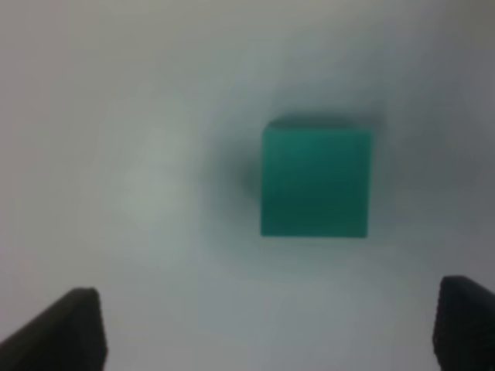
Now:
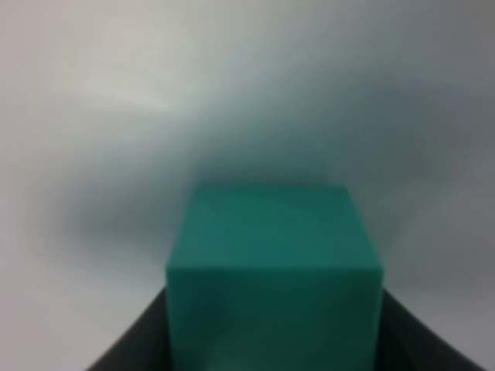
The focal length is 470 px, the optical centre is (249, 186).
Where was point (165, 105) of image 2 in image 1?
[244, 84]
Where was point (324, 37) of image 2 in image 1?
[333, 42]
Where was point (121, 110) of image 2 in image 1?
[220, 87]
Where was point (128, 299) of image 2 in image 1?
[218, 211]
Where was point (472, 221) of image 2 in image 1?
[432, 151]
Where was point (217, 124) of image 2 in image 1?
[274, 94]
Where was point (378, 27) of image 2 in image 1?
[362, 35]
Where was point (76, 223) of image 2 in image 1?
[190, 158]
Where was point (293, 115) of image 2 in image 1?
[318, 87]
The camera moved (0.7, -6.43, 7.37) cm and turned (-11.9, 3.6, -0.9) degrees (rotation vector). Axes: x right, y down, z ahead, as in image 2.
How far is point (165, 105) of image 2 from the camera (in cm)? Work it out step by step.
Same point in image 1: (244, 84)
Lens distortion: small
With the camera's turn undone = (244, 84) rotated by (11.9, -3.6, 0.9) degrees = (215, -25)
Parallax in y = -25 − 105 = -130 px
Pixels from centre = -25 − 186 = -211 px
Depth = (focal length × move down − pixels from centre × move ahead) ÷ parallax = (470 × (-6.43) − (-211) × 7.37) ÷ (-130) = (-3022.1 − (-1555.07)) ÷ (-130) = -1467.03 ÷ (-130) = 11.3 cm
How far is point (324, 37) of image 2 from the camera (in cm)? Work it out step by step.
Same point in image 1: (333, 42)
Lens distortion: small
With the camera's turn undone = (333, 42) rotated by (11.9, -3.6, 0.9) degrees = (312, -70)
Parallax in y = -70 − 37 = -107 px
Pixels from centre = -70 − 186 = -256 px
Depth = (focal length × move down − pixels from centre × move ahead) ÷ parallax = (470 × (-6.43) − (-256) × 7.37) ÷ (-107) = (-3022.1 − (-1886.72)) ÷ (-107) = -1135.38 ÷ (-107) = 10.6 cm
